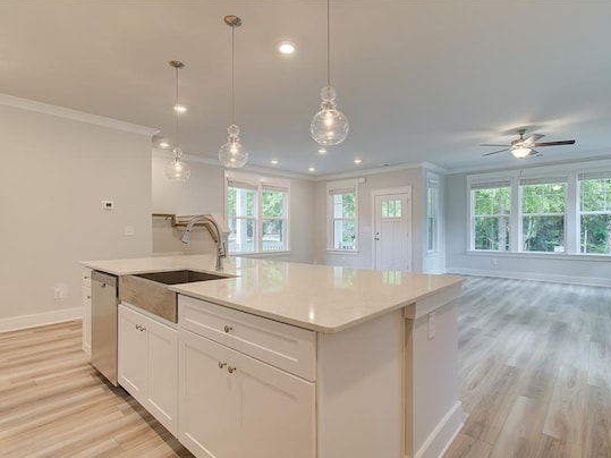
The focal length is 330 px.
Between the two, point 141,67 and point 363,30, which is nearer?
point 363,30

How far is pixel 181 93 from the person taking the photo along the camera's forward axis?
11.5ft

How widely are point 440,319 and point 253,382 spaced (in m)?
1.05

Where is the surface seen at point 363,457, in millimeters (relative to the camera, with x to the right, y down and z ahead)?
(229, 902, 1279)

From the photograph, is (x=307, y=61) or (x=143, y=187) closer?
(x=307, y=61)

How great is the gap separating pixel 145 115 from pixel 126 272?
2.67 m

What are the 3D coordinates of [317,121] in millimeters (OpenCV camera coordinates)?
(85, -720, 2205)

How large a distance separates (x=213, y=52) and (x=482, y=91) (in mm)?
2734

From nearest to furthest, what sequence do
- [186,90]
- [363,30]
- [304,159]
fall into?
[363,30] < [186,90] < [304,159]

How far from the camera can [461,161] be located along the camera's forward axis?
23.7 ft

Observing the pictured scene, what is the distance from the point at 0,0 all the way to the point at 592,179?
28.7ft

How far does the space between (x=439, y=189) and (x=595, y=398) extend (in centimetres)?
629

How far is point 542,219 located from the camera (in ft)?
22.9

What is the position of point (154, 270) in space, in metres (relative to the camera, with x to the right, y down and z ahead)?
(-1.10, 0.30, 2.40)

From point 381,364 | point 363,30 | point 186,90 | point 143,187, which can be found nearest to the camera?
point 381,364

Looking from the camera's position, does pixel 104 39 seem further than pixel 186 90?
No

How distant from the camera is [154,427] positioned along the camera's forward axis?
1947 millimetres

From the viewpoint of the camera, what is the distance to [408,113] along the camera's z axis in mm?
4170

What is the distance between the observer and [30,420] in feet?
6.65

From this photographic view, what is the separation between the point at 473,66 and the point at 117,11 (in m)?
2.85

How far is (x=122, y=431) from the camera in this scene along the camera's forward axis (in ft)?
6.30

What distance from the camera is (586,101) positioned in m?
3.72

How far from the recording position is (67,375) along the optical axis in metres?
2.61
